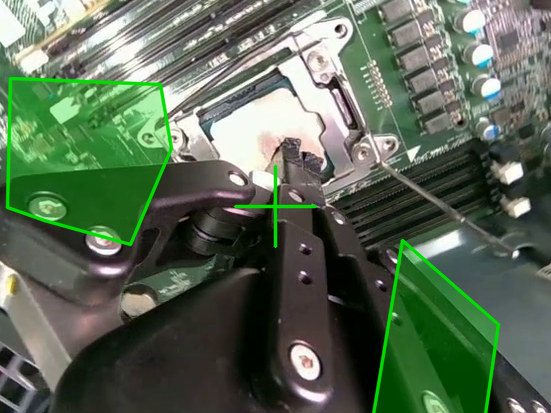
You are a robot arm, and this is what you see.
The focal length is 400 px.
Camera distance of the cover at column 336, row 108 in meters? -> About 0.16 meters from the camera.
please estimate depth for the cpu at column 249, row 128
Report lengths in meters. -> The cpu at column 249, row 128 sits about 0.17 meters away.
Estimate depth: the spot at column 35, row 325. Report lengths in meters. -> Looks like 0.07 meters.
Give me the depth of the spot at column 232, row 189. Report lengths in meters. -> Its depth is about 0.11 meters.
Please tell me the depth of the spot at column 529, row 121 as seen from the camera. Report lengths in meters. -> Depth: 0.18 meters.
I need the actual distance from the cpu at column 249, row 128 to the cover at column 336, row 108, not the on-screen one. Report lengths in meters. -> The distance is about 0.04 meters.
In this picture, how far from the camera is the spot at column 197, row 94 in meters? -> Around 0.16 meters.
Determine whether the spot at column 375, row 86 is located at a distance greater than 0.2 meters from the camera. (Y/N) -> N
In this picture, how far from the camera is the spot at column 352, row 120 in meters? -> Roughly 0.17 meters.
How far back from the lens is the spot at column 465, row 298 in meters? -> 0.18 meters from the camera.
